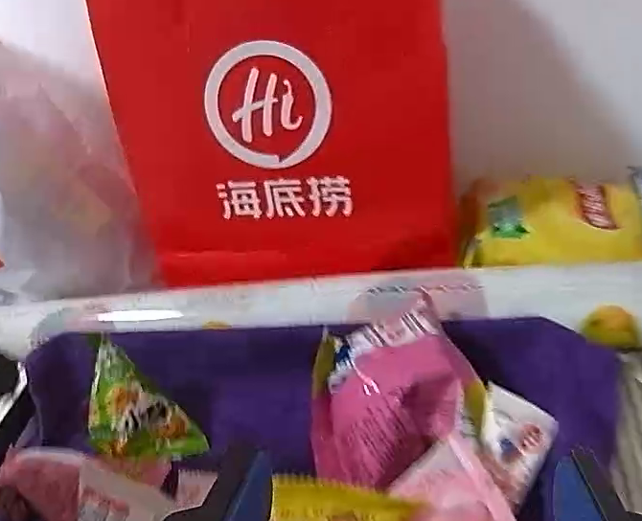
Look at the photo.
- Of the red paper bag near (278, 89) and point (475, 509), which lies nearer to the camera?
- point (475, 509)
- Estimate how far from the lens the green packet is. Give it in millimeters. A rough figure will do. Write numbers in words.
- three hundred eleven millimetres
- camera to the big pink packet near (393, 405) distance pls
Give it in millimeters. A rough figure will do. Write numbers in words.
- two hundred fifty-two millimetres
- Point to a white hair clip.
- not in this picture
- distance from camera to the purple cloth near (230, 386) in millimeters? A rough figure will do. Write numbers in words.
- three hundred fifty-seven millimetres
